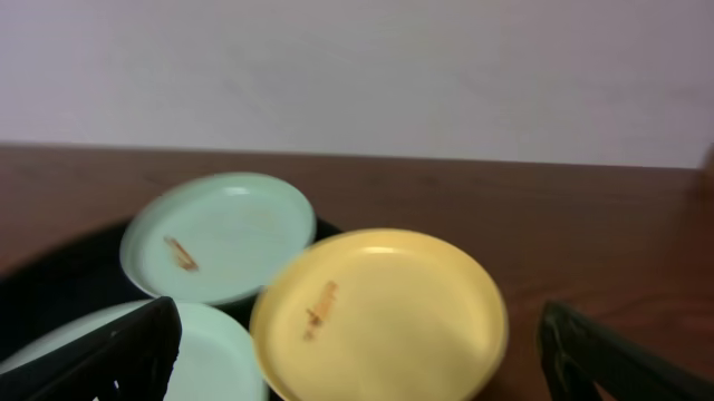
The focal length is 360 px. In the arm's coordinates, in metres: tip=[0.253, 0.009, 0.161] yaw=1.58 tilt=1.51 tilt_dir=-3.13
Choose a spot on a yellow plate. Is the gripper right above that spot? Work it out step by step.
Yellow plate: at (379, 312)
Going straight down, the gripper lands: below the image
Error right in the image ≈ 0.015 m
Error up in the image ≈ 0.150 m
Image right, in the arm's axes = (cos(yaw), sin(yaw)) = (cos(1.58), sin(1.58)) = (-0.009, 1.000)
Image up, in the arm's axes = (-sin(yaw), cos(yaw)) = (-1.000, -0.009)
Move = error right × image right + error up × image up = 0.015 × (-0.009, 1.000) + 0.150 × (-1.000, -0.009) = (-0.150, 0.014) m
Goal = tip + move = (0.253, 0.009) + (-0.150, 0.014) = (0.103, 0.023) m
Distance to move = √((-0.150)² + 0.014²) = 0.151 m
Lined up (within 0.02 m)? 0.151 ≥ 0.02, so no
